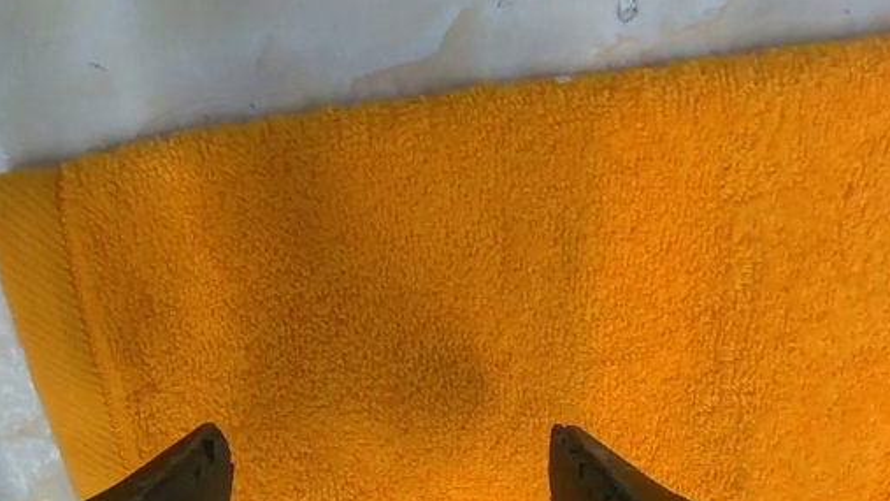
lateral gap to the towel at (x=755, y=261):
Right by 3.2 in
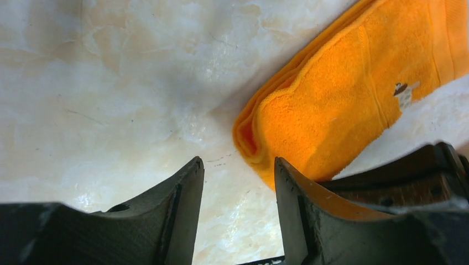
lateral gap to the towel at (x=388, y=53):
Right by 4.8 in
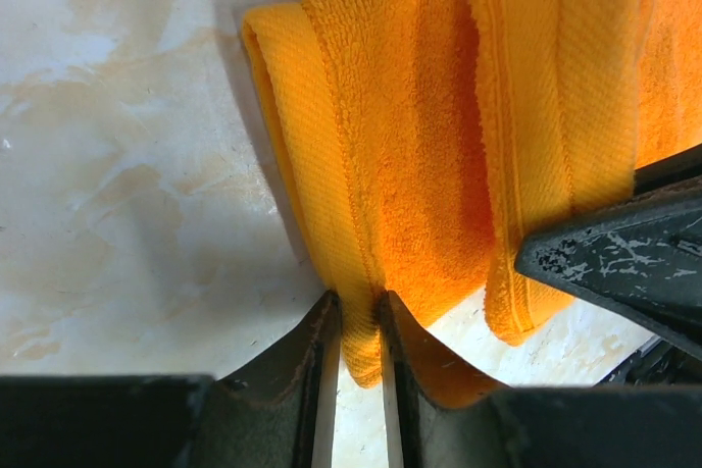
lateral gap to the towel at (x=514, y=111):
Right by 1.5 in
